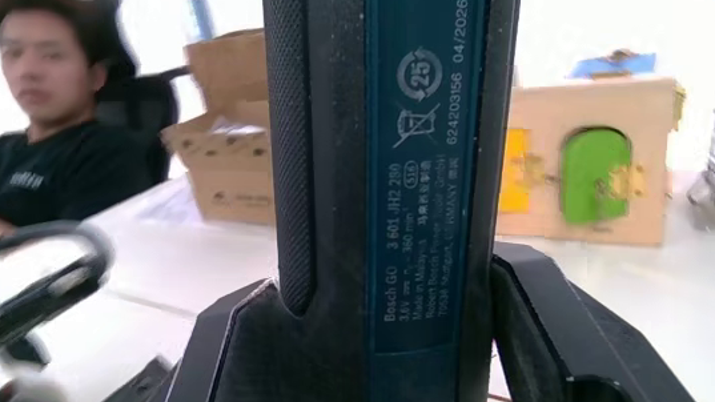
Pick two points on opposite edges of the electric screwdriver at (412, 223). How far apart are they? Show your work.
True span ≈ 3.2 cm
Opposite edges: (277, 223), (494, 223)
Apparent span = 494 − 277 = 217 px
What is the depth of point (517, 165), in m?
0.421
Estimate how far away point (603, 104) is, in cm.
37.7
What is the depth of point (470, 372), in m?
0.085
